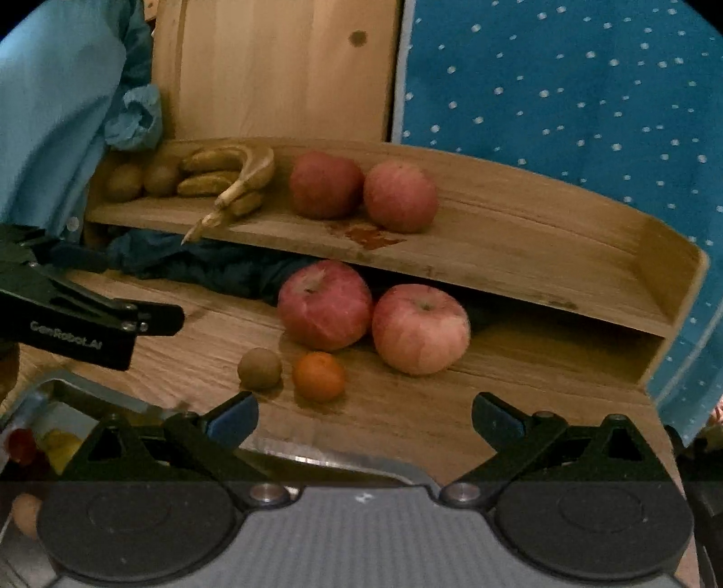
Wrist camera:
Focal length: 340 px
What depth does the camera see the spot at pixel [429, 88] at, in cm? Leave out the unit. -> 26.9
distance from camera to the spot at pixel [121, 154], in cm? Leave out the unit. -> 32.4
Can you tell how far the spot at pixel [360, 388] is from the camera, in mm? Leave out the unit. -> 221
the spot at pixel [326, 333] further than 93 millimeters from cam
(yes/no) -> Yes.
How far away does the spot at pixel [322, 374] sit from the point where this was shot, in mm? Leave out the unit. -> 200
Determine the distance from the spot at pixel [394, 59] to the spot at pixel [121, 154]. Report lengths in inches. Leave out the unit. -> 14.4
